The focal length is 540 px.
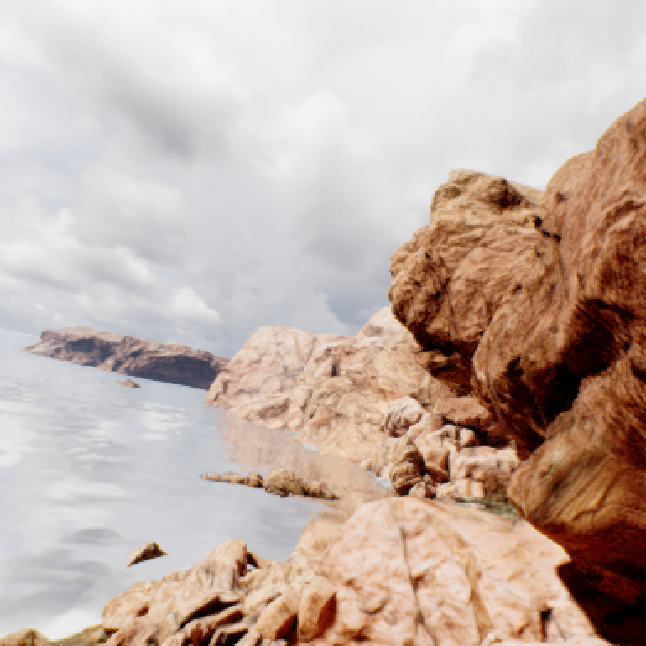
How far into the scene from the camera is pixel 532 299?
18.4 meters

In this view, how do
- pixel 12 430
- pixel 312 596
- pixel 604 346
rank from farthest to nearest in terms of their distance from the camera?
pixel 12 430, pixel 312 596, pixel 604 346

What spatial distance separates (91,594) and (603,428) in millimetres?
29718

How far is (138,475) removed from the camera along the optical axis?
58820 mm

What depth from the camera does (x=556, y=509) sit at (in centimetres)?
1459

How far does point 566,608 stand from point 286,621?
10451 millimetres

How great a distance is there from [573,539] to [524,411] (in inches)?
187

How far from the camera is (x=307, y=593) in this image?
70.3 feet

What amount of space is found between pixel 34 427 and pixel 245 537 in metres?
44.6

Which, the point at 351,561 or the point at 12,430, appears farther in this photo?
the point at 12,430

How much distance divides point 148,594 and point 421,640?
14.4 m

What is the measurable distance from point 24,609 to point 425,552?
859 inches

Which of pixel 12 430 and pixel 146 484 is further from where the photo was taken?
pixel 12 430

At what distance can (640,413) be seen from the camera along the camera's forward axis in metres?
12.2

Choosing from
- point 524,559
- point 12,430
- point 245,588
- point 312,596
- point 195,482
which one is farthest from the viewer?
point 12,430

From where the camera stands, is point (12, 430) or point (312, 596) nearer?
point (312, 596)

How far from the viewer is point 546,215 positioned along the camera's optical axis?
20.0 metres

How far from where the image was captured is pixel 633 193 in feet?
37.7

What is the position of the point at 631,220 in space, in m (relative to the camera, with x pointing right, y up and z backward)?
(6.09, 1.99, -11.36)

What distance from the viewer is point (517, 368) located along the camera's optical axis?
1774 cm

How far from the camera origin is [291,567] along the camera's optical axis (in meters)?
23.8

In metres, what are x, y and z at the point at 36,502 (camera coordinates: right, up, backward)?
(-24.58, -15.41, -43.29)

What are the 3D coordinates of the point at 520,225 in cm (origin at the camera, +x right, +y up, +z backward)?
(1893, 924, -5439)
